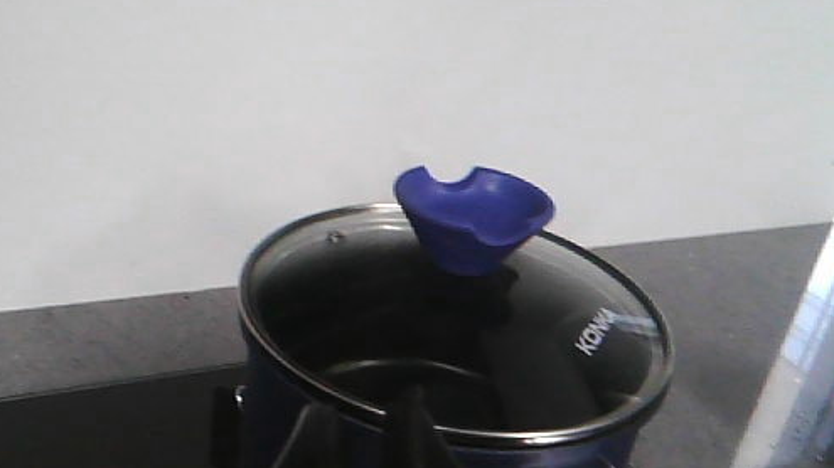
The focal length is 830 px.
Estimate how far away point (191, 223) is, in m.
0.566
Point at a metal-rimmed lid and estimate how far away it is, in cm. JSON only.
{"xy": [546, 351], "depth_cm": 29.7}
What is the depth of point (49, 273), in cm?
54.2
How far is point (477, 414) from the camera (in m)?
0.265
